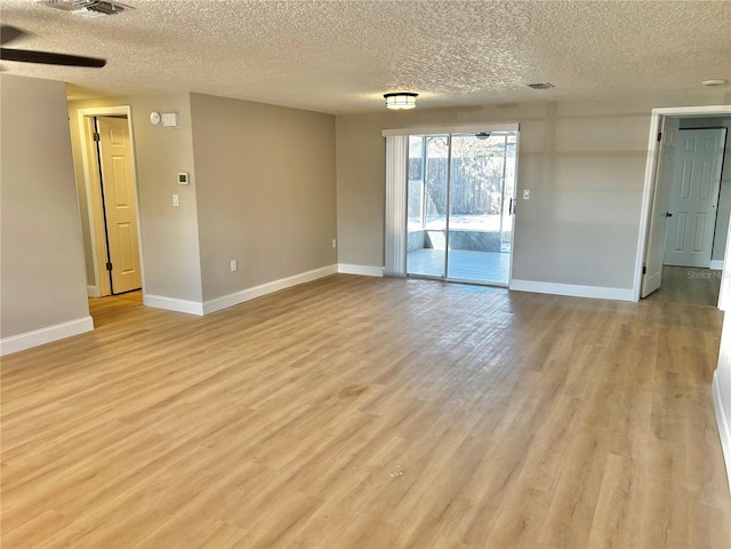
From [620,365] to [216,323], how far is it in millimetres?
3716

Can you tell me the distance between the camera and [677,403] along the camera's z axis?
323 cm

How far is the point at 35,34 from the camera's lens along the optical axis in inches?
113

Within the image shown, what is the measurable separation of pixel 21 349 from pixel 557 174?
5856mm

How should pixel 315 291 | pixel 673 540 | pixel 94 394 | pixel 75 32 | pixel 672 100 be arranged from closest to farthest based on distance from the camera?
pixel 673 540
pixel 75 32
pixel 94 394
pixel 672 100
pixel 315 291

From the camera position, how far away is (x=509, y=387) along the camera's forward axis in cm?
349

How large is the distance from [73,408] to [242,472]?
1458mm

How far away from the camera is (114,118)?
583 centimetres

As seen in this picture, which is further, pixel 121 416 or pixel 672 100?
pixel 672 100

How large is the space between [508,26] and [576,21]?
13.7 inches

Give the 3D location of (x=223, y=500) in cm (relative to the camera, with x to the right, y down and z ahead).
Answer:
(-66, 105, 228)

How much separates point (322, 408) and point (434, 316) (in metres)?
2.35

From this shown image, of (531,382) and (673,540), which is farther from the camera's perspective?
(531,382)

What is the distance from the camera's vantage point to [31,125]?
4.17 m

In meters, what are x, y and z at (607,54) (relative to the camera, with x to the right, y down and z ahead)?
(1.66, -1.51, 3.39)

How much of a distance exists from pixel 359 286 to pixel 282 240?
1.20 m

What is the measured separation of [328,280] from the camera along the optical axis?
7059 mm

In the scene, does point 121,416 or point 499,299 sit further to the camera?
point 499,299

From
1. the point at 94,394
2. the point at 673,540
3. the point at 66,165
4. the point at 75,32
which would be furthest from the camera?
the point at 66,165

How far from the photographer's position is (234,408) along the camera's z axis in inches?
125

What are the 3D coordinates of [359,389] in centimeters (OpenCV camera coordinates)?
(-4, 81, 347)

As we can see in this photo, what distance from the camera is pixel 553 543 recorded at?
2.01 metres

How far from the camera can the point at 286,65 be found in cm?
370
